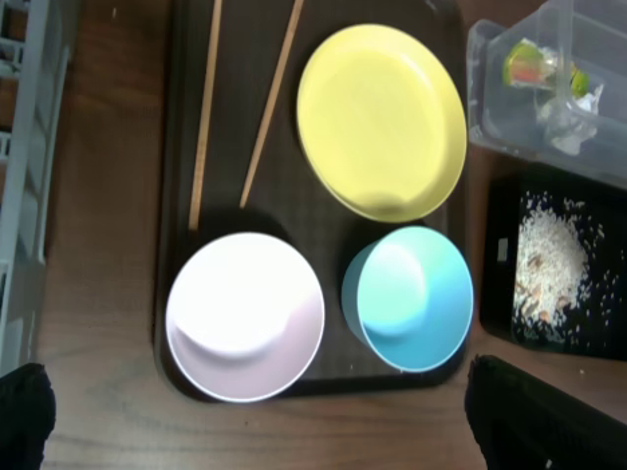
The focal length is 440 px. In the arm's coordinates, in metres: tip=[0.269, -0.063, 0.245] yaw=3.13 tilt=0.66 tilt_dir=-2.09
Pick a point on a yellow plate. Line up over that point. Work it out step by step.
Yellow plate: at (381, 126)
Where the gripper would land: (132, 307)
Error right in the picture: about 0.221 m
Error up in the picture: about 0.169 m
Picture right, in the arm's axes = (cos(yaw), sin(yaw)) = (cos(3.13), sin(3.13)) = (-1.000, 0.012)
Picture up, in the arm's axes = (-sin(yaw), cos(yaw)) = (-0.012, -1.000)
Move = error right * picture right + error up * picture up = 0.221 * (-1.000, 0.012) + 0.169 * (-0.012, -1.000) = (-0.223, -0.166) m
New position = tip + move = (0.269, -0.063) + (-0.223, -0.166) = (0.046, -0.229) m
Distance to move = sqrt((-0.223)^2 + (-0.166)^2) = 0.278 m
Lined up before the move (within 0.02 m)? 0.278 >= 0.02, so no
